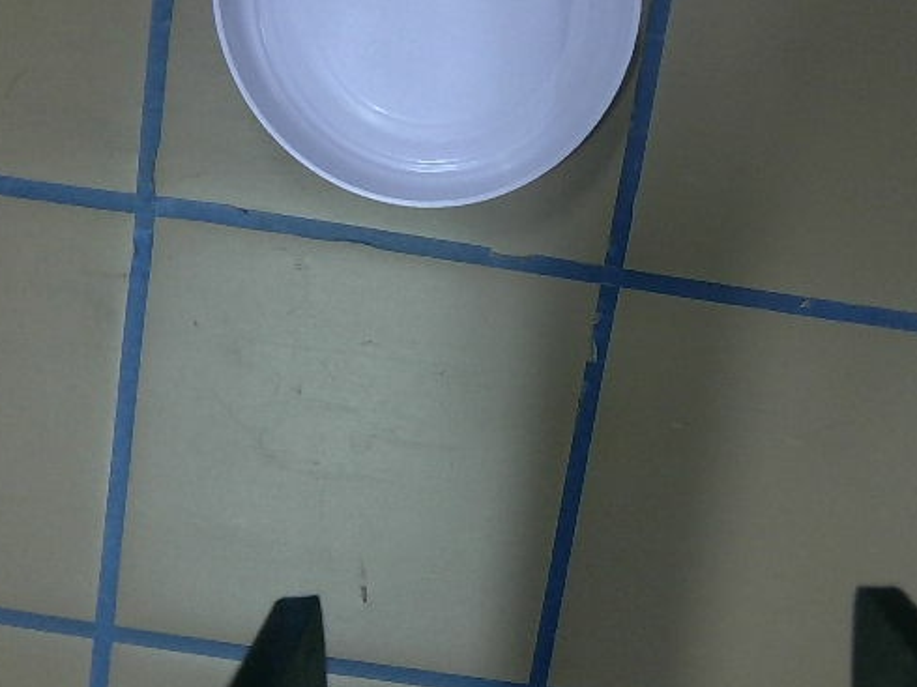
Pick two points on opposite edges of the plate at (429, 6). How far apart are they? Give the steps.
True size ≈ 20.0 cm
Edge pixels: (218, 27), (637, 27)
Apparent size = 637 − 218 = 419 px
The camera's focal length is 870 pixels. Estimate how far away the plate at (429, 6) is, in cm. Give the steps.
Distance = focal length × true size ÷ apparent size = 870 × 20.0 ÷ 419 = 41.5 cm
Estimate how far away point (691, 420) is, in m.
0.469
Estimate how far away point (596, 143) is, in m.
0.444
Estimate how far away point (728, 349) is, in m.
0.463
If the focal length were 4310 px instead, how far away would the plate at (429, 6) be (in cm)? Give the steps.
Distance = focal length × true size ÷ apparent size = 4310 × 20.0 ÷ 419 = 205.7 cm
